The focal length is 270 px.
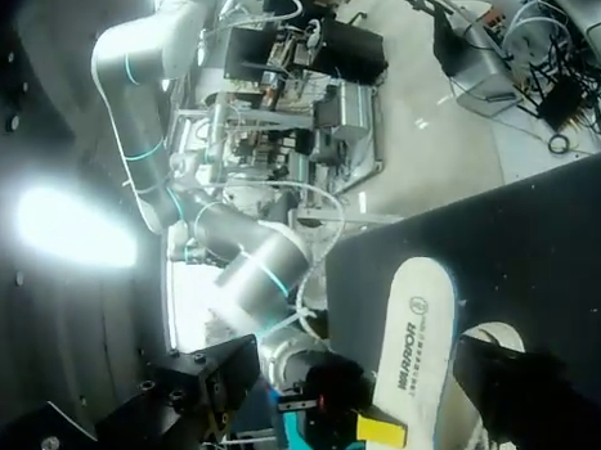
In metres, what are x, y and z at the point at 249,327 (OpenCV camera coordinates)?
(-0.088, 0.164, 0.417)

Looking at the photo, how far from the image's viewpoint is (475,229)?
29.6 cm

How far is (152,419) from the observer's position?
0.043m

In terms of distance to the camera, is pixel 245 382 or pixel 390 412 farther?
pixel 390 412

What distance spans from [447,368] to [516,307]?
165 millimetres

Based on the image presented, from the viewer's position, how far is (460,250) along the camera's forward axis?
322 mm

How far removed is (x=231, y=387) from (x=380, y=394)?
0.564ft

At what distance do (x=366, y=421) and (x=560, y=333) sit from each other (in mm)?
205

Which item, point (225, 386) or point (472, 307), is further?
point (472, 307)

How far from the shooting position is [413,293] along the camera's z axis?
17.9cm

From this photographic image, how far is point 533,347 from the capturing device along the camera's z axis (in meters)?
0.183

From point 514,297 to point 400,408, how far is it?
182 millimetres

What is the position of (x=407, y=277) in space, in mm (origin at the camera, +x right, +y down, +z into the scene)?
(78, 39, 188)

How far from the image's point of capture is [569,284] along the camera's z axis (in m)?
0.156

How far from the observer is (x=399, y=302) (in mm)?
193

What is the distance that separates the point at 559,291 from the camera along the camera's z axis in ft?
0.546

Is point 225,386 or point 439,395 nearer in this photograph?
point 225,386

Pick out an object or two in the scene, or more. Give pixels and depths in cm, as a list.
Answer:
- insole [411,405]: 15.1 cm
